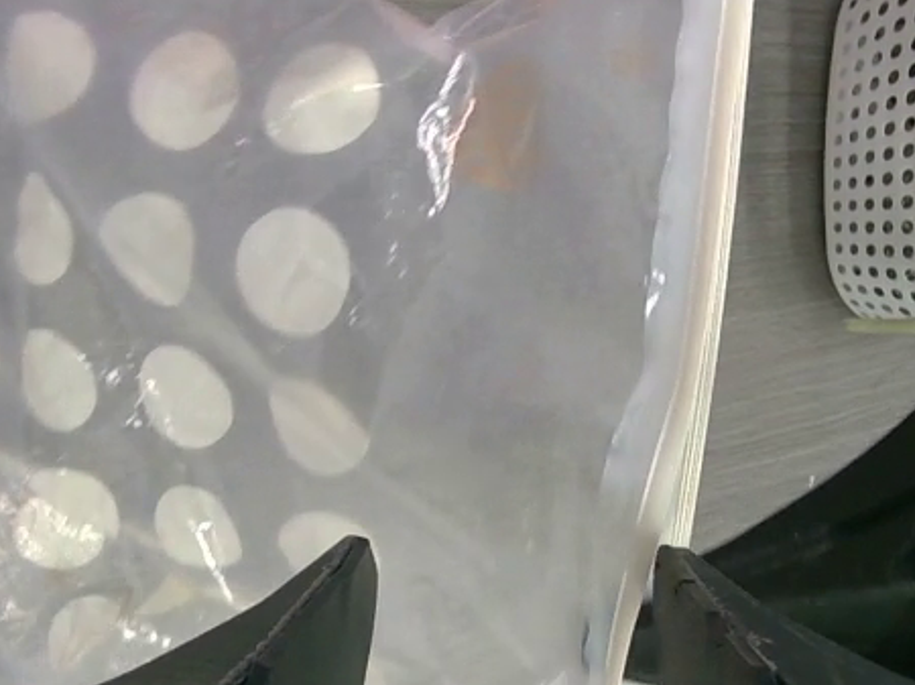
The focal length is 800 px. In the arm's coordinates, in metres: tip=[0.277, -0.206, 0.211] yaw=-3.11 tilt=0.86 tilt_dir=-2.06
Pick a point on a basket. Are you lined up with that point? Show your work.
Basket: pixel (891, 53)
Where the gripper would land if lowered straight down: (288, 448)
Offset right in the image ≈ 0.273 m
Offset up in the image ≈ 0.171 m
Image right, in the arm's axes = (cos(yaw), sin(yaw)) = (cos(-3.11), sin(-3.11)) = (-1.000, -0.032)
Image up, in the arm's axes = (-sin(yaw), cos(yaw)) = (0.032, -1.000)
Move = offset right × image right + offset up × image up = 0.273 × (-1.000, -0.032) + 0.171 × (0.032, -1.000) = (-0.268, -0.180) m
New position = tip + move = (0.277, -0.206) + (-0.268, -0.180) = (0.009, -0.386) m
Distance to move = √((-0.268)² + (-0.180)²) = 0.323 m
Lined up (within 0.02 m)? 0.323 ≥ 0.02, so no
